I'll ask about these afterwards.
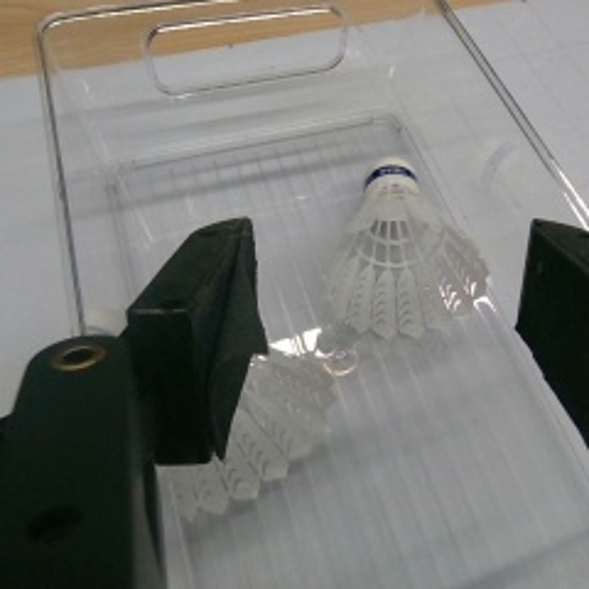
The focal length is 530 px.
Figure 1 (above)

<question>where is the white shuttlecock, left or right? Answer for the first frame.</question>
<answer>right</answer>
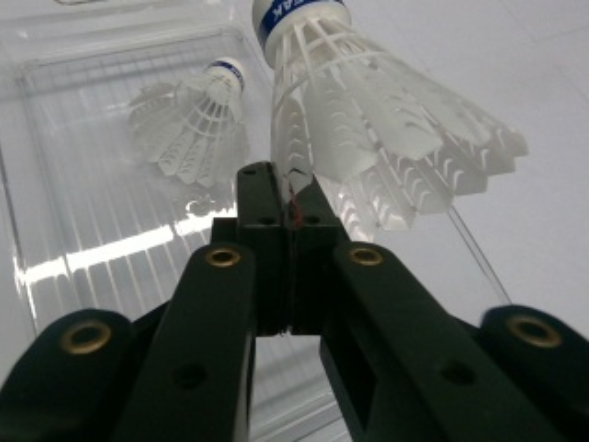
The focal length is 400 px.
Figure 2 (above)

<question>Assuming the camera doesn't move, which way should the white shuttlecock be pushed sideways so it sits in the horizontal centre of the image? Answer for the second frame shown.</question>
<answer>right</answer>
